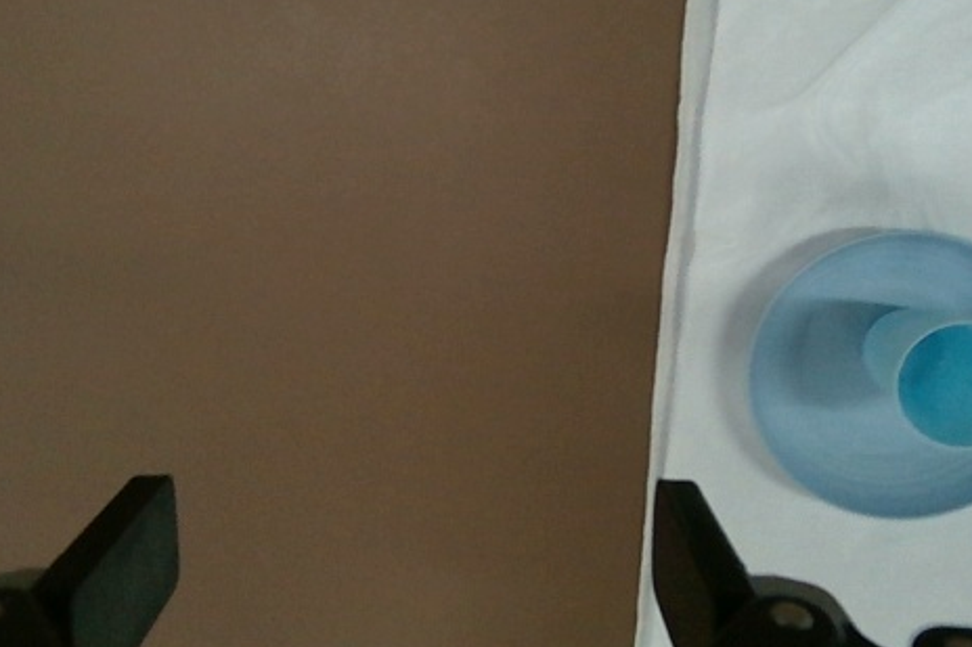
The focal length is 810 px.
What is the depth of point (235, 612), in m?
0.617
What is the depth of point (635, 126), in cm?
55.1
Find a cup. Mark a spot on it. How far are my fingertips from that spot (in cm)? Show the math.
Where the fingertips would meet: pixel (414, 527), depth: about 16.4 cm
Cup: pixel (958, 377), depth: about 50.2 cm
Ahead = object depth - fingertip depth = 50.2 - 16.4 = 33.8 cm
Right of the fingertips: about 31.8 cm
Down from the fingertips: about 3.6 cm
Straight-line distance = sqrt(ahead^2 + right^2 + down^2) = sqrt(33.8^2 + 31.8^2 + 3.6^2) = 46.5 cm
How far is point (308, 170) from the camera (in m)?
0.583
